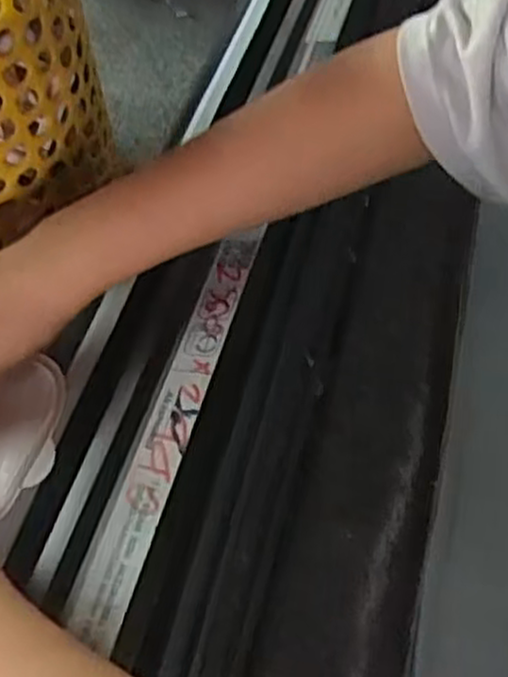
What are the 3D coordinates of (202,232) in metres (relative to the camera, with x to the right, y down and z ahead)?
(-0.025, -0.053, 0.368)

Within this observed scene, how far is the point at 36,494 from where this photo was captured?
1.264 ft

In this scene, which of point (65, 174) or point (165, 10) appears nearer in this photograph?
point (65, 174)

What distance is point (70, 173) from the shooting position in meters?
0.443

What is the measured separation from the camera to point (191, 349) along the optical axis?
0.381 metres

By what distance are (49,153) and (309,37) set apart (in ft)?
0.682

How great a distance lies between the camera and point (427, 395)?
43.2 cm

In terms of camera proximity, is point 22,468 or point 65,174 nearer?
point 22,468

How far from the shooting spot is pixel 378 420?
0.436 m

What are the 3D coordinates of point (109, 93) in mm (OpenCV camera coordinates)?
(-119, -202, 609)

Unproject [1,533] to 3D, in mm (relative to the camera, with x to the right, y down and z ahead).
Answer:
(-117, 89, 382)

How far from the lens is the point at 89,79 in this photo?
0.441m

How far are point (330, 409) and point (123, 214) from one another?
0.168m

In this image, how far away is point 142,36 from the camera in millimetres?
640

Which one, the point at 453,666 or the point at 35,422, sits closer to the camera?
the point at 453,666

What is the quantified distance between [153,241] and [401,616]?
0.217 m

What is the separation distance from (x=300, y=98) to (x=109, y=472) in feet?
0.694

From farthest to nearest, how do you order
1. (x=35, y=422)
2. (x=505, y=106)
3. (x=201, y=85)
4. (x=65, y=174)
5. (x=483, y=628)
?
(x=201, y=85)
(x=65, y=174)
(x=35, y=422)
(x=483, y=628)
(x=505, y=106)

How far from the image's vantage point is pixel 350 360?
455mm

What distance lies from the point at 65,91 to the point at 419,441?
0.275m

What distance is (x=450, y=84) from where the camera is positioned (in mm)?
326

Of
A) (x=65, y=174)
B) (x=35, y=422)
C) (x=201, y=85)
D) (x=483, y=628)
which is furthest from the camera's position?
(x=201, y=85)

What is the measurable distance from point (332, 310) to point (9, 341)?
0.625ft
